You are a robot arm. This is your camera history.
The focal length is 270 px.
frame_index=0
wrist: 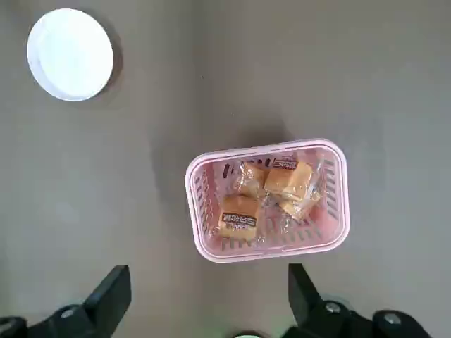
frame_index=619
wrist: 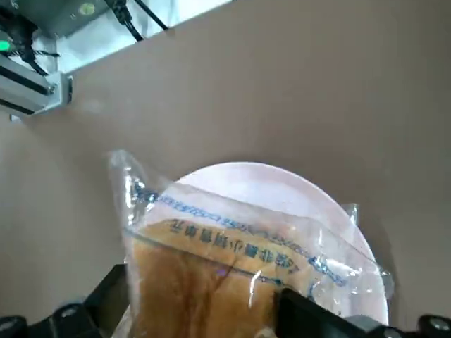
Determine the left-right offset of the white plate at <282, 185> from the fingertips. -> 48mm right
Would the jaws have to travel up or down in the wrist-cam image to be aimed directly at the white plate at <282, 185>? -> up
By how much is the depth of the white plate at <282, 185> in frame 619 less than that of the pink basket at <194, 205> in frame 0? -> 280mm
